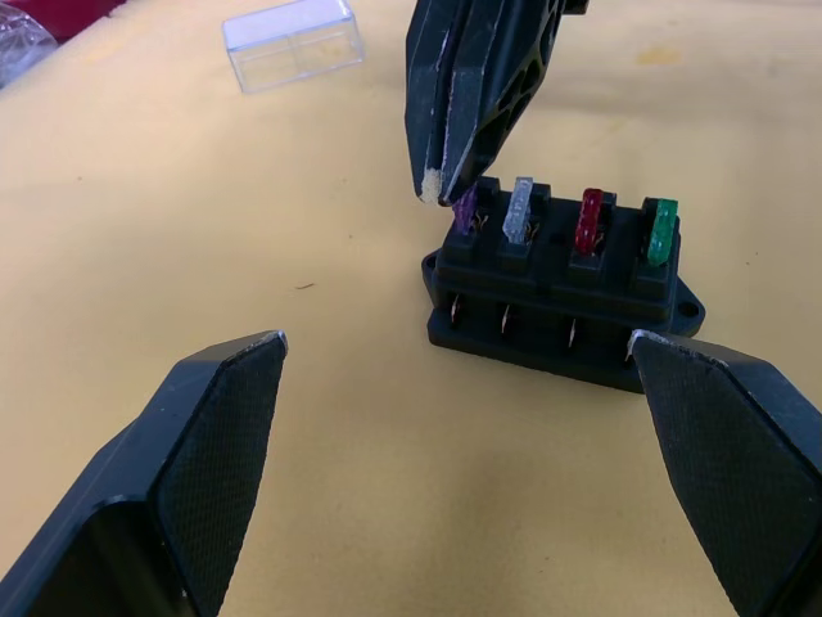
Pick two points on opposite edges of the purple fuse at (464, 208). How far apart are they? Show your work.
True size ≈ 1.0 cm
Edges: (464, 194), (464, 234)
Size in pixels = 234 - 194 = 40 px
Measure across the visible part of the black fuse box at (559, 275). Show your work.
True size ≈ 7.5 cm
Edges: (440, 248), (704, 309)
Size in pixels = √((704 - 440)² + (309 - 248)²) = 271 px
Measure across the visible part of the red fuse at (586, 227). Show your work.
True size ≈ 1.6 cm
Edges: (582, 255), (593, 189)
Size in pixels = √((593 - 582)² + (255 - 189)²) = 67 px
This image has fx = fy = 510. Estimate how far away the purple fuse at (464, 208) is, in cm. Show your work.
Depth = focal length × true size / size in pixels = 510 × 1.0 / 40 = 12.8 cm
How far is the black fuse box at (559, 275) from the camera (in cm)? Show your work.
Depth = focal length × true size / size in pixels = 510 × 7.5 / 271 = 14.1 cm
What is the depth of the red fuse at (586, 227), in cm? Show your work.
Depth = focal length × true size / size in pixels = 510 × 1.6 / 67 = 12.2 cm
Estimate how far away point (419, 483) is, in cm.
12.6
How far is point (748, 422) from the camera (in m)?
0.067
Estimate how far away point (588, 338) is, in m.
0.135
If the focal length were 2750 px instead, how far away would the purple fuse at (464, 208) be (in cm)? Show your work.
Depth = focal length × true size / size in pixels = 2750 × 1.0 / 40 = 68.8 cm
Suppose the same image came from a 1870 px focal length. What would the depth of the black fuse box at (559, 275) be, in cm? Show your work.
Depth = focal length × true size / size in pixels = 1870 × 7.5 / 271 = 51.8 cm
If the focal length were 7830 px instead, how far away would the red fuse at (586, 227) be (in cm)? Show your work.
Depth = focal length × true size / size in pixels = 7830 × 1.6 / 67 = 187.0 cm
